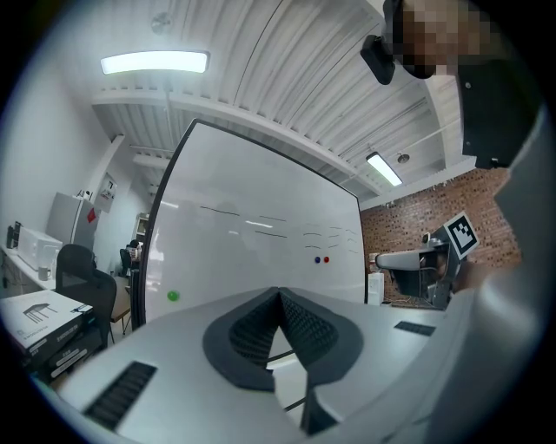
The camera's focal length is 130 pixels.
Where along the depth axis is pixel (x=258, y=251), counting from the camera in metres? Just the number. 0.45
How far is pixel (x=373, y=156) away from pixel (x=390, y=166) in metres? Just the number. 0.50
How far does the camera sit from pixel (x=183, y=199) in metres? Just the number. 0.35
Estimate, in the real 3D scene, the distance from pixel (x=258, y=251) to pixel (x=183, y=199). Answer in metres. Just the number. 0.30
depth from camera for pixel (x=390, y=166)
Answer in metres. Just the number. 1.70
